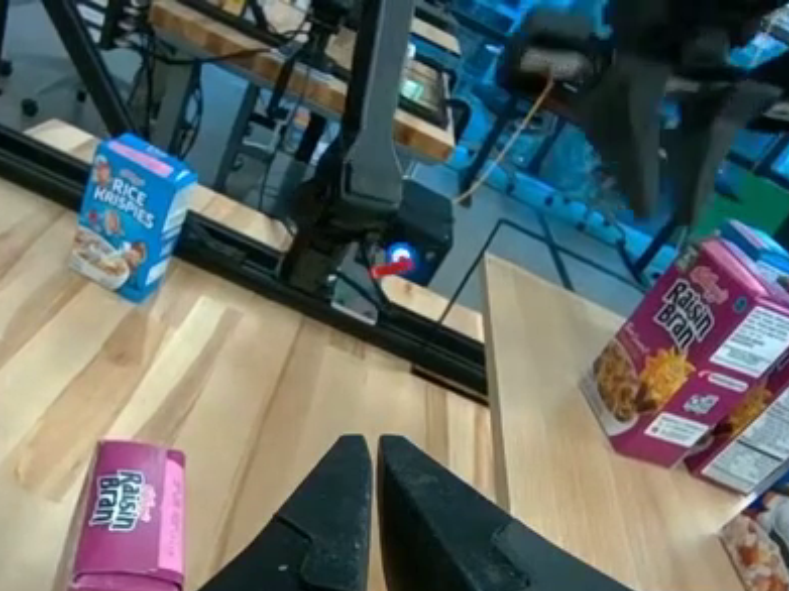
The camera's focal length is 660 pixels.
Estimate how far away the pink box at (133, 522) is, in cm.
24.8
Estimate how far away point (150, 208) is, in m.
0.526
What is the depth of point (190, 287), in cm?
63.4
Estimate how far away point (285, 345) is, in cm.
62.1
